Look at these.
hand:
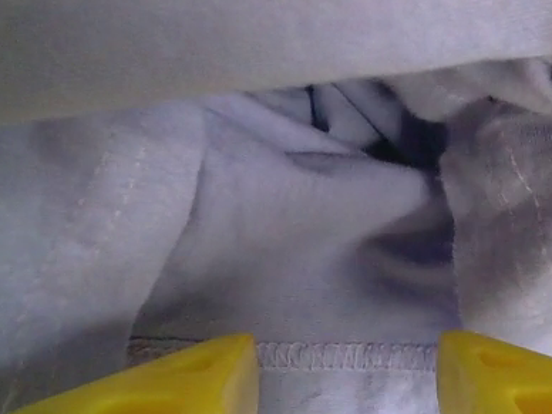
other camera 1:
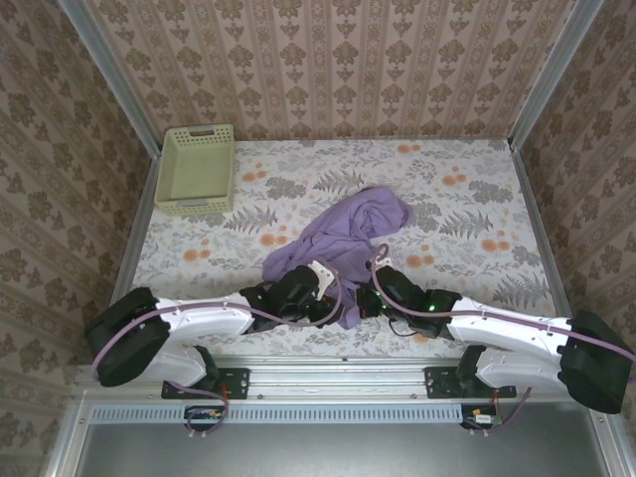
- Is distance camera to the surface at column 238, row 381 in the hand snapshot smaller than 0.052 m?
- No
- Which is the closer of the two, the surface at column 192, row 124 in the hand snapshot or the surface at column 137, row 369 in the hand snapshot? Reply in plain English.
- The surface at column 137, row 369 in the hand snapshot, I think.
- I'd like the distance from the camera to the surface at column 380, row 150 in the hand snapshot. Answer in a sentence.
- That's 0.144 m.
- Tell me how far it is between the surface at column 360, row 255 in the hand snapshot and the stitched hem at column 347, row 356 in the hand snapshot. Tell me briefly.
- 0.024 m
